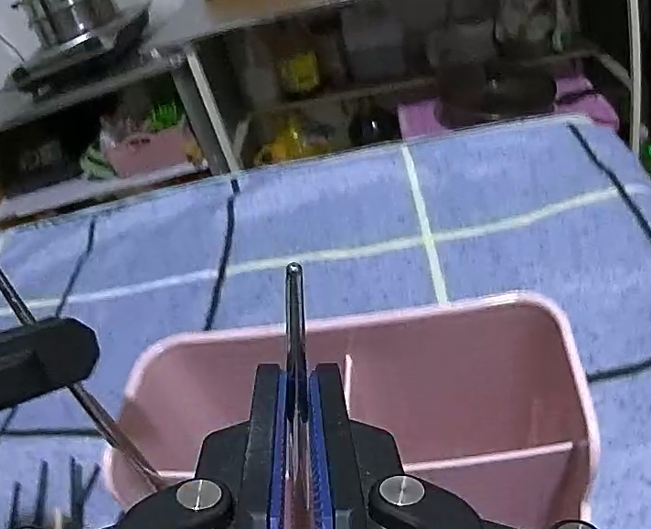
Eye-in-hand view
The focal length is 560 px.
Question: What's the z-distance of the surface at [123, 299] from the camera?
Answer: about 47 cm

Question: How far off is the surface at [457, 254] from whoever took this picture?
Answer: about 41 cm

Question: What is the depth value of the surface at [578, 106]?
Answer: about 122 cm

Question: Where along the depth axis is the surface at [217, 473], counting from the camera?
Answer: about 9 cm

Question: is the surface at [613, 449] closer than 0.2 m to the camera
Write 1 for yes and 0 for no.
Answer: 0

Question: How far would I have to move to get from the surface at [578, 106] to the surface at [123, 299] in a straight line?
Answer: about 117 cm

